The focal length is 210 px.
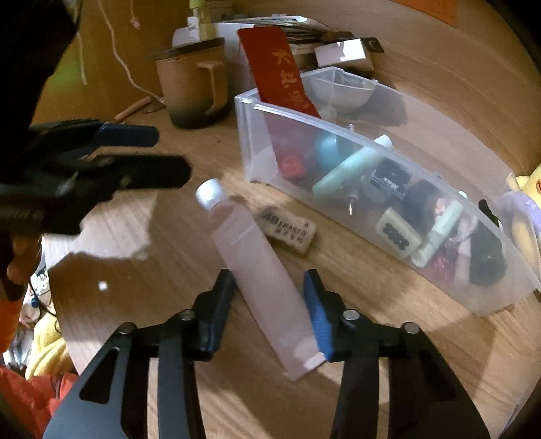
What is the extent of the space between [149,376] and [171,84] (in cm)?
28.1

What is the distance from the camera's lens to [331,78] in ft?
0.625

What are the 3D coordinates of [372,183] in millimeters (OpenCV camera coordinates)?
(59, -22, 104)

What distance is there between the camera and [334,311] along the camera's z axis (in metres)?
0.080

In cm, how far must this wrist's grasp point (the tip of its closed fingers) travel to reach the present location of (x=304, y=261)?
2.8

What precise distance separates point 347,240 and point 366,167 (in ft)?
0.205

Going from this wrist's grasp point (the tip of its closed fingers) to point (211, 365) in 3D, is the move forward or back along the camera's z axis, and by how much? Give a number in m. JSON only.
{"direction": "back", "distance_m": 0.032}

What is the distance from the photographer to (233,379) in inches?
3.64

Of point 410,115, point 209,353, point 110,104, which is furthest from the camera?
point 110,104

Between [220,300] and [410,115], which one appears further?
[410,115]

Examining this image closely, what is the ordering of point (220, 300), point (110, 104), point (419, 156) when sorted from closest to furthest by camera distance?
1. point (220, 300)
2. point (419, 156)
3. point (110, 104)

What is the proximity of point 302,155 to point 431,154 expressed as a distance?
18.1cm

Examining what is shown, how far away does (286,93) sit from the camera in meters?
0.134

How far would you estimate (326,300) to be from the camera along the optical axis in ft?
0.289

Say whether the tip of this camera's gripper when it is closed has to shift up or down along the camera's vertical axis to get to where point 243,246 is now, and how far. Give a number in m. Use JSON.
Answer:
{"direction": "up", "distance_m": 0.022}

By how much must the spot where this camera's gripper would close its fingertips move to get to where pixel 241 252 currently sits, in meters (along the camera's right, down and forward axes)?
(-0.017, -0.019, -0.001)

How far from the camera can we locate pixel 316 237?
0.147 m

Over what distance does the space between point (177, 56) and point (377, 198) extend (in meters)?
0.236

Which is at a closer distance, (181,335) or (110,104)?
(181,335)

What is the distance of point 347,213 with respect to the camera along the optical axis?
0.446 ft

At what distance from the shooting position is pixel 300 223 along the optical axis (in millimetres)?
142

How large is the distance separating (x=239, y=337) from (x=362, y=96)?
0.262m

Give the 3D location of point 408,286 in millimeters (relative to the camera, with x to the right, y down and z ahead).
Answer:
(102, 45, 120)

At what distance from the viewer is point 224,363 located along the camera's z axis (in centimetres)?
9.8

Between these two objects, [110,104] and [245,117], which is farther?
[110,104]

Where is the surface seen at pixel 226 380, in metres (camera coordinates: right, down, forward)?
(-0.023, 0.088, 0.092)

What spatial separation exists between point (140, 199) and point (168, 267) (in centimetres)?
8.6
